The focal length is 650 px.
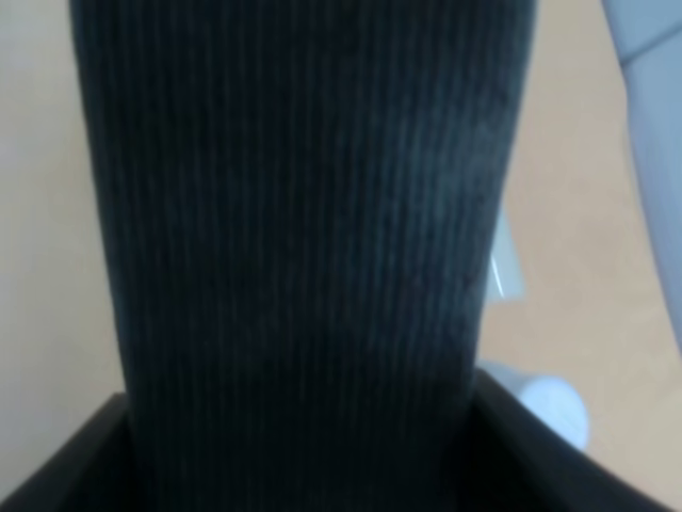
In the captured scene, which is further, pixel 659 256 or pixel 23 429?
pixel 659 256

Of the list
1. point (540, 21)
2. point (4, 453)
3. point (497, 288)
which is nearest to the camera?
point (4, 453)

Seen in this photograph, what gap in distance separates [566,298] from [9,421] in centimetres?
36.6

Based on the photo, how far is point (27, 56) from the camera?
359 mm

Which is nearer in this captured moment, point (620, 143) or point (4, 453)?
point (4, 453)

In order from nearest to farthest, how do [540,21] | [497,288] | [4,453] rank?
[4,453]
[497,288]
[540,21]

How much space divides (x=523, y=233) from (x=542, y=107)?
104mm

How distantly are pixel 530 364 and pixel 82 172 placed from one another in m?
0.31

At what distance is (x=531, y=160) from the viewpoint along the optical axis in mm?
489

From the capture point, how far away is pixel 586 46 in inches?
20.97

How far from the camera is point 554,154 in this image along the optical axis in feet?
1.64

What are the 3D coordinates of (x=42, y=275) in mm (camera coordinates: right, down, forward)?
(-160, 3, 345)

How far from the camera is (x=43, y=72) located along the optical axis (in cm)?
36.1

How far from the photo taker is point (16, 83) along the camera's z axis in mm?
354

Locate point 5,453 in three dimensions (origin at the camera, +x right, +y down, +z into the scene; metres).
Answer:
(-0.168, 0.090, 0.324)

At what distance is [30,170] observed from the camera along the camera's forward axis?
35.1 cm

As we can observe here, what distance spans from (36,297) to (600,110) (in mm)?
431

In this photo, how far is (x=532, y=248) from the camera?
476 millimetres

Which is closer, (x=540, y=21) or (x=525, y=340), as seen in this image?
(x=525, y=340)

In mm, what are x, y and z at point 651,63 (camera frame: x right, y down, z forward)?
(257, -174, 557)

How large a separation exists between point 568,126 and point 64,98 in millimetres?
358

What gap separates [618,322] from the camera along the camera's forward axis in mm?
497

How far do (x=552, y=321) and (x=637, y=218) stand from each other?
0.12 metres
